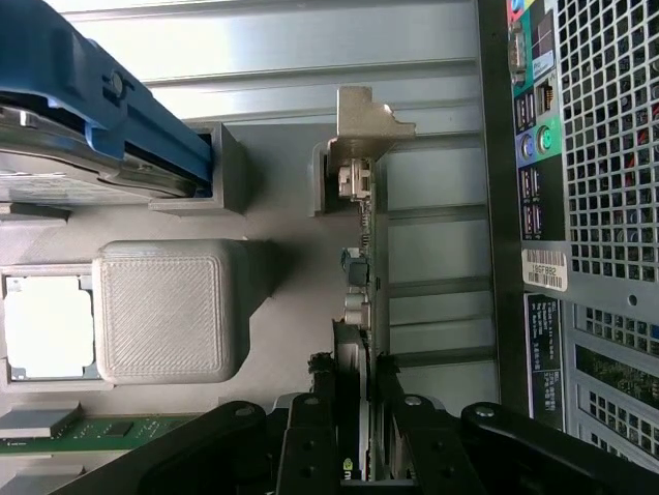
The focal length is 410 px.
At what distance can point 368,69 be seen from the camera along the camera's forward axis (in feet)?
0.73

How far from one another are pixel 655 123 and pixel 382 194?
120mm

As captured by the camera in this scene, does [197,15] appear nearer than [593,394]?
No

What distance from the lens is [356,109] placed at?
0.12m

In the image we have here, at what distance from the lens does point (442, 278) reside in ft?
0.74

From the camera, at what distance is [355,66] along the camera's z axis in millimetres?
222

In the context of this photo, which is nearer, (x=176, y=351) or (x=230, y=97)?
(x=176, y=351)

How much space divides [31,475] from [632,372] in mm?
296

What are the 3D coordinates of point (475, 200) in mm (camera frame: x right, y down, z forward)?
(80, -26, 224)

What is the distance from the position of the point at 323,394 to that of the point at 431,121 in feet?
0.54

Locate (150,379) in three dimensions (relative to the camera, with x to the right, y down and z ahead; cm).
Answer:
(-3.5, 2.6, 7.9)

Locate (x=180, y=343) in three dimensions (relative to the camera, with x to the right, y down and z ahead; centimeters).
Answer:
(-2.9, 1.8, 7.8)

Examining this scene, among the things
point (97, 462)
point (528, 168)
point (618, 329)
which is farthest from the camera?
point (97, 462)

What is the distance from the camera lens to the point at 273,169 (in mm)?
218

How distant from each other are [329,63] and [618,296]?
174 mm

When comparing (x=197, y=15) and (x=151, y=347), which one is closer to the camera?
(x=151, y=347)

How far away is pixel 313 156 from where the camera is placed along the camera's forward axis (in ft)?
0.59

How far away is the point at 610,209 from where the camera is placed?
0.473ft

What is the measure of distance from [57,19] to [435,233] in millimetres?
189

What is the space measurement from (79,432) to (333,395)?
16.5 cm

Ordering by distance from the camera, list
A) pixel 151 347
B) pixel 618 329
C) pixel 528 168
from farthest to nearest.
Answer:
pixel 528 168 > pixel 618 329 > pixel 151 347

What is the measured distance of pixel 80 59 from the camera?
0.250 feet

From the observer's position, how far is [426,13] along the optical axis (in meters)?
0.22
